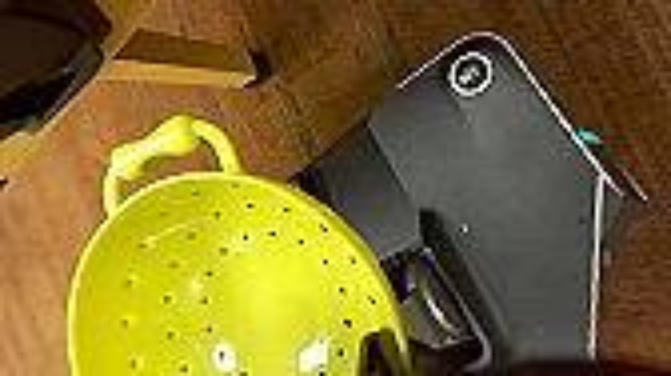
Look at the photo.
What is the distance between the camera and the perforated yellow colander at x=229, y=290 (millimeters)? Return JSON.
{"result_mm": 173}

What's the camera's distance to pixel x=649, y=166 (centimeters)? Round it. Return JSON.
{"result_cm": 63}

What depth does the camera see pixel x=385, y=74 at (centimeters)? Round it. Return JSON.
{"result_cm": 85}

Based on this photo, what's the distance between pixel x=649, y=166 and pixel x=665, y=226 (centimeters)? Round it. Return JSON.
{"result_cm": 11}

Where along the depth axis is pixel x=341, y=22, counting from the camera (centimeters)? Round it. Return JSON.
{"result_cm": 89}

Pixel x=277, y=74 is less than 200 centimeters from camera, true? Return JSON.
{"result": true}

